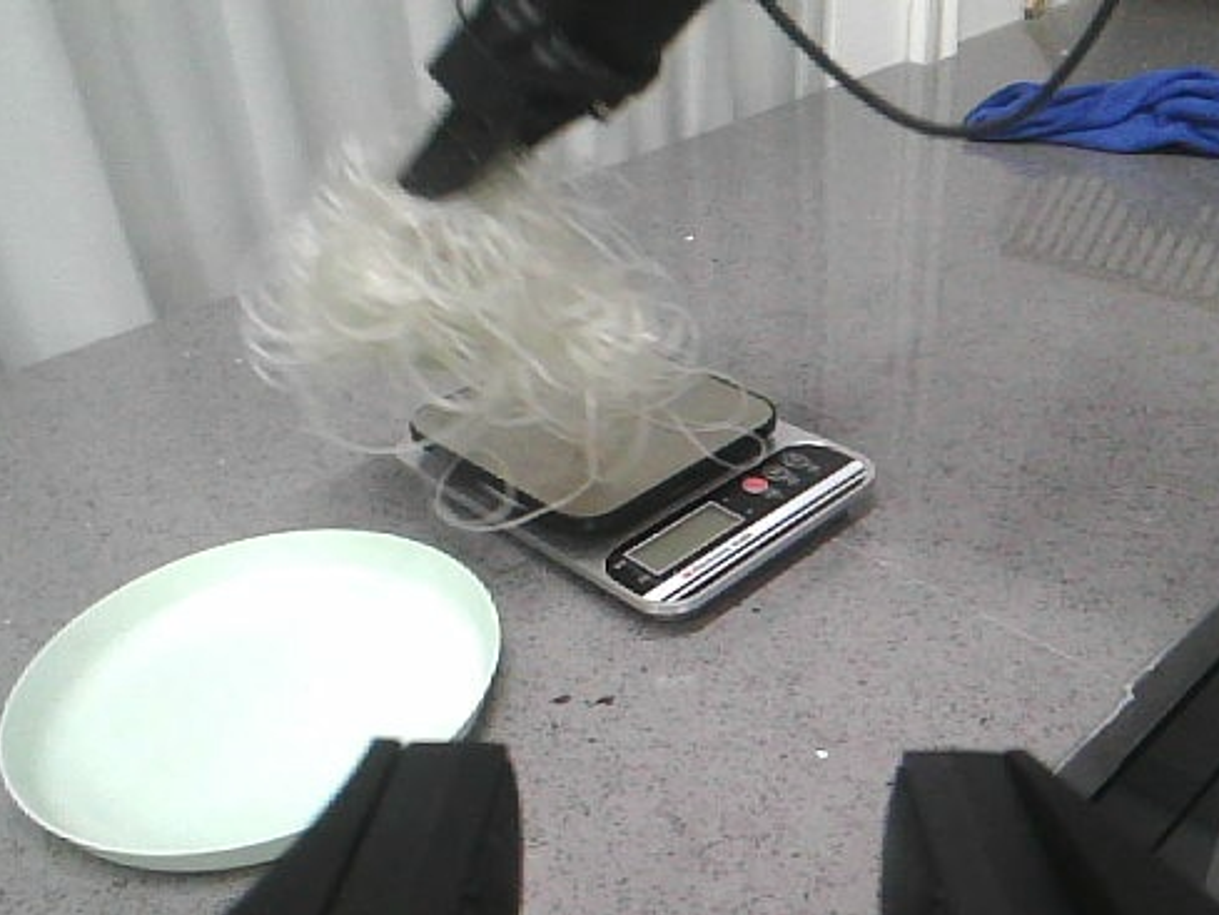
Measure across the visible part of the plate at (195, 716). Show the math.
True span ≈ 17.8 cm
Edges: (43, 824), (448, 556)
Span in pixels = √((448 − 43)² + (824 − 556)²) = 486 px
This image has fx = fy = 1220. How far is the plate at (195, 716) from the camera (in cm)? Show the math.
Distance = focal length × true span / span in pixels = 1220 × 17.8 / 486 = 44.7 cm
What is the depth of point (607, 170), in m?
1.004
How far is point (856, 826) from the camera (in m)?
0.420
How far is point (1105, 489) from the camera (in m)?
0.582
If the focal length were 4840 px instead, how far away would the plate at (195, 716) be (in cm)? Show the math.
Distance = focal length × true span / span in pixels = 4840 × 17.8 / 486 = 177.3 cm
